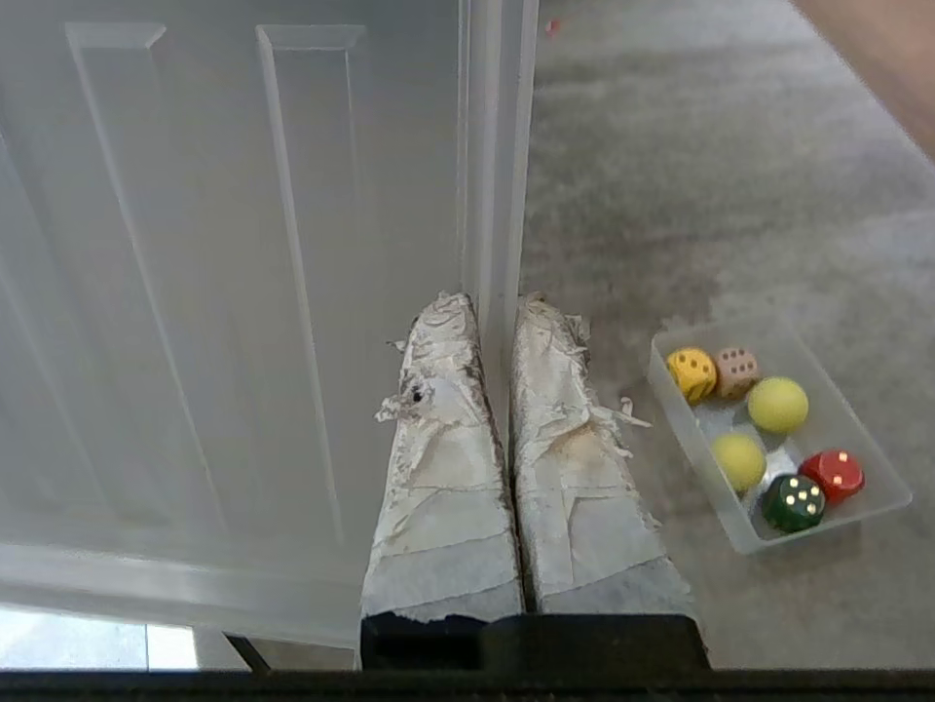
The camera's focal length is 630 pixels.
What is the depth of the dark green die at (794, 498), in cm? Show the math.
Physical size ≈ 5.9 cm
Edge pixels: (794, 475), (794, 531)
Apparent size = 531 - 475 = 56 px
Depth = focal length × physical size / apparent size = 630 × 5.9 / 56 = 66.4 cm
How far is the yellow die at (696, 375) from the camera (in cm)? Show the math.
Physical size ≈ 6.4 cm
Edge pixels: (680, 348), (708, 395)
Apparent size = √((708 - 680)² + (395 - 348)²) = 55 px
Depth = focal length × physical size / apparent size = 630 × 6.4 / 55 = 73.3 cm
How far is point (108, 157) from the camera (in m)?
0.144
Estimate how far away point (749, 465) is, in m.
0.673
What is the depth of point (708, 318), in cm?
85.4
